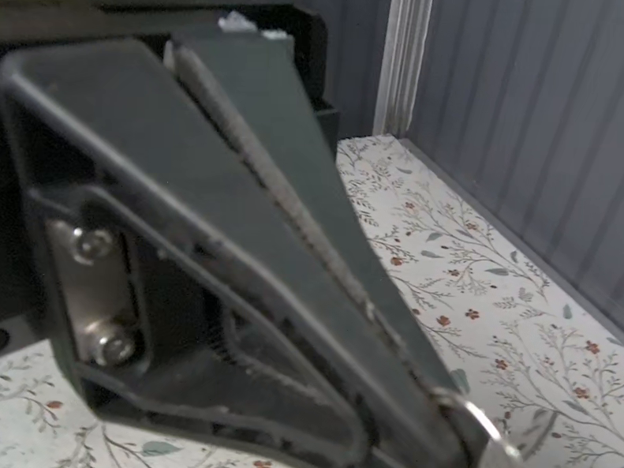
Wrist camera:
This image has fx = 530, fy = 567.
Prompt: For this photo, is pixel [383, 76] or pixel [416, 201] closer to the camera?
[A] pixel [416, 201]
[B] pixel [383, 76]
Response: A

Prompt: I want to know how far pixel [416, 201] is from pixel [164, 186].
[A] 0.721 meters
[B] 1.384 meters
Response: A

Prompt: How far is pixel [143, 9] from where the picture was taken?
[A] 0.167 meters
[B] 0.116 meters
Response: B

Prompt: Tell me the distance from the camera to pixel [378, 420].
[A] 0.131 meters
[B] 0.070 meters
Response: B

Prompt: Could you figure out which of pixel [607, 230] and pixel [431, 455] is farther away?
[A] pixel [431, 455]
[B] pixel [607, 230]
Response: B

Prompt: How far is pixel [431, 455] to pixel [143, 9]?
[A] 0.059 meters
[B] 0.242 meters
[C] 0.151 meters
[D] 0.095 meters
Response: D

Prompt: how far apart pixel [383, 76] and pixel [378, 420]
[A] 0.907 meters
[B] 0.166 meters
[C] 0.515 meters
[D] 0.293 meters
Response: A

Prompt: What's the depth to pixel [164, 186]?
[A] 0.078 meters
[B] 0.048 meters
Response: A

